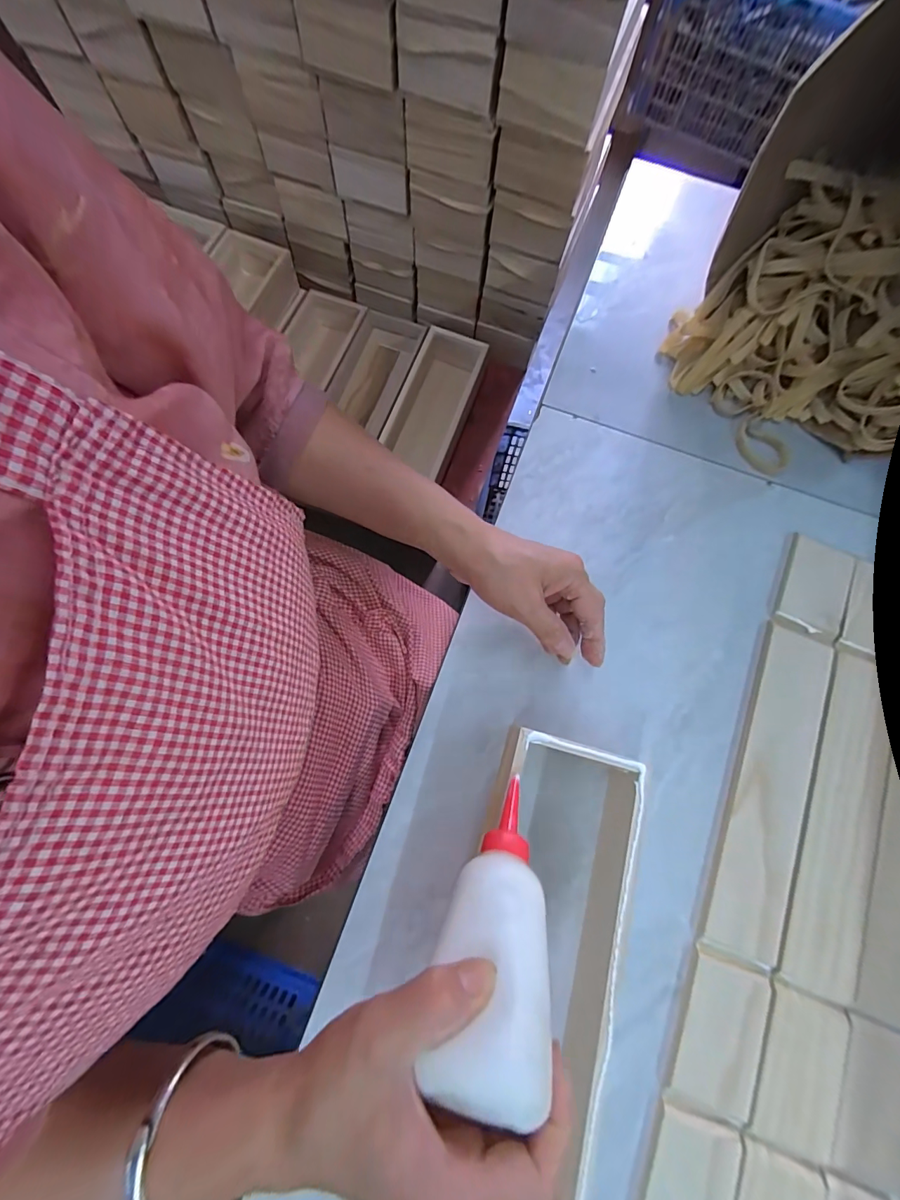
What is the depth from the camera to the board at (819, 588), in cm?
41.1
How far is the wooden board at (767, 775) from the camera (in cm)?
36.4
